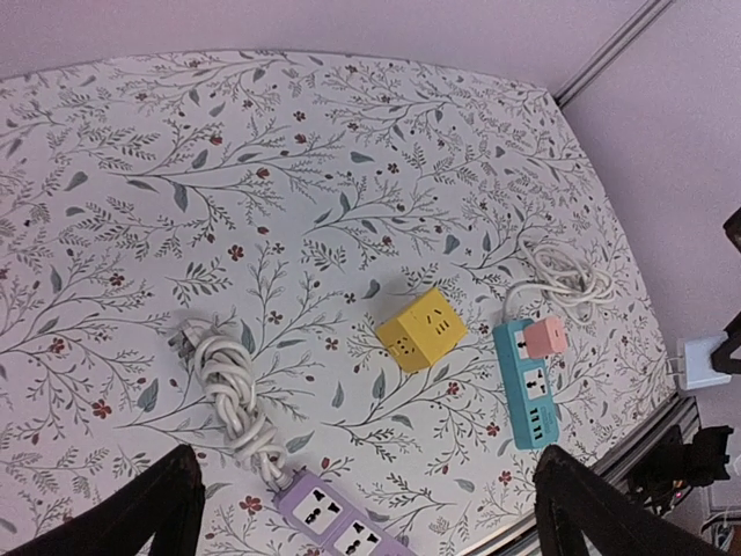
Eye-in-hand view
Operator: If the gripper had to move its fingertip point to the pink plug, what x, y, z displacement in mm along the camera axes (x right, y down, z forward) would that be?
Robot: (202, 19, 322)
